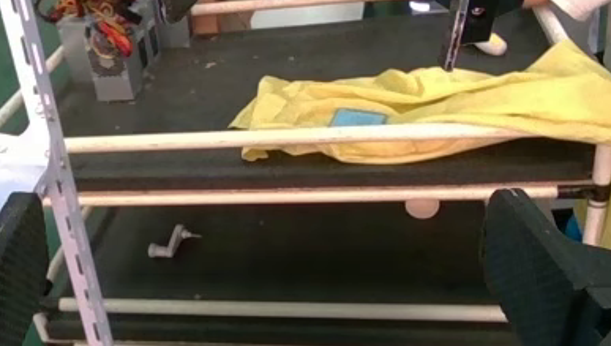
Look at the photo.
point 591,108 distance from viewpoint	1119 mm
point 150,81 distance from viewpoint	1448 mm
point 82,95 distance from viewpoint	1401 mm
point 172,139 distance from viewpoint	1137 mm
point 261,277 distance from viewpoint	1438 mm
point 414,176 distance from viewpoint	1113 mm
